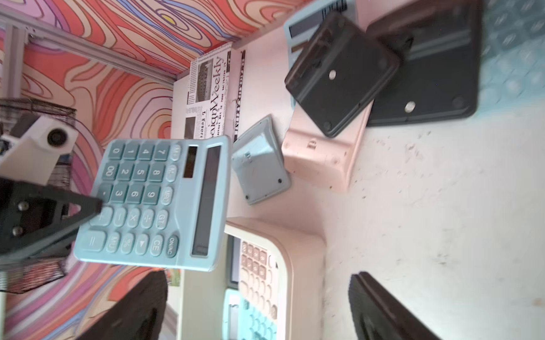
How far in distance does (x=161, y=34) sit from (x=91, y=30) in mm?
180

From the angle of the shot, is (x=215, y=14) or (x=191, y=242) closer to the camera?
(x=191, y=242)

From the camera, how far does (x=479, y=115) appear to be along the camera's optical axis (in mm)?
242

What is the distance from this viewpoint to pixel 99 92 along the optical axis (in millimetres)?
593

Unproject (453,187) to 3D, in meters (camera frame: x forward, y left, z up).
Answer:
(0.254, -0.209, -0.018)

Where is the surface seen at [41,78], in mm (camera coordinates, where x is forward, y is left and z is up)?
(500, 592, 220)

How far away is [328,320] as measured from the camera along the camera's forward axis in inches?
13.26

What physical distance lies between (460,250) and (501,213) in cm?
5.3

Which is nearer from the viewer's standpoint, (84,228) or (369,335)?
(369,335)

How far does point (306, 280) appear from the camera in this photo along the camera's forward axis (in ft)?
0.88

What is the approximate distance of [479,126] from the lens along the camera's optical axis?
24.2 cm

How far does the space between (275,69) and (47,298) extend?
0.79 meters

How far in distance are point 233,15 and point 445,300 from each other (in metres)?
0.58

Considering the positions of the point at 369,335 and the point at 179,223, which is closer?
the point at 369,335

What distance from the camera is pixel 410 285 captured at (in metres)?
0.28

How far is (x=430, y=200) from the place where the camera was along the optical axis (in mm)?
267

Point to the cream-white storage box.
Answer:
(296,238)

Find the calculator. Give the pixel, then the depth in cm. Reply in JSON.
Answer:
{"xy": [154, 202], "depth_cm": 19.9}

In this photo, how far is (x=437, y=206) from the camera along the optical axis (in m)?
0.26
